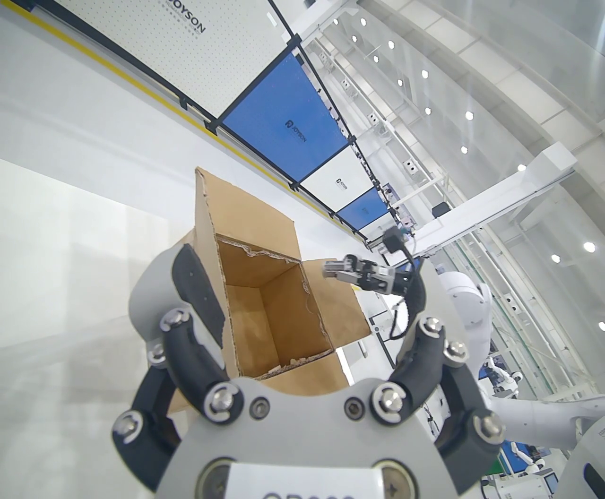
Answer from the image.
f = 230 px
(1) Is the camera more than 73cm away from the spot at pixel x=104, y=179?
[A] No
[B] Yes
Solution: B
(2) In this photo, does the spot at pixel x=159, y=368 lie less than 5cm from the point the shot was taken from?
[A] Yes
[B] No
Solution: B
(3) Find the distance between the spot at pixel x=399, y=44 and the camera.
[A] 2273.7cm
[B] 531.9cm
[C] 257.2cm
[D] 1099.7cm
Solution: B
